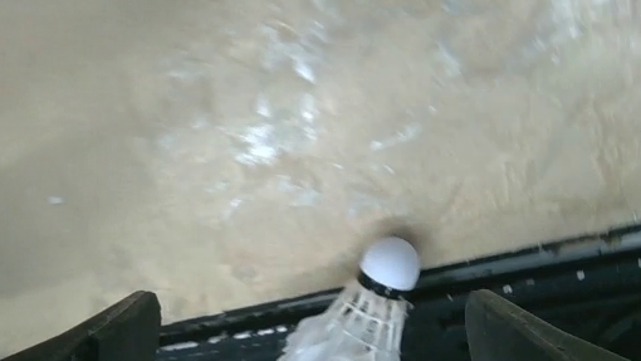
Input: How far sideways must you move the gripper to be aligned with the white shuttlecock at [339, 359]? (in millimetres)
Output: 12mm right.
Input: tcp to the white shuttlecock at [339, 359] along the approach axis, how far
(in millimetres)
Output: 32mm.
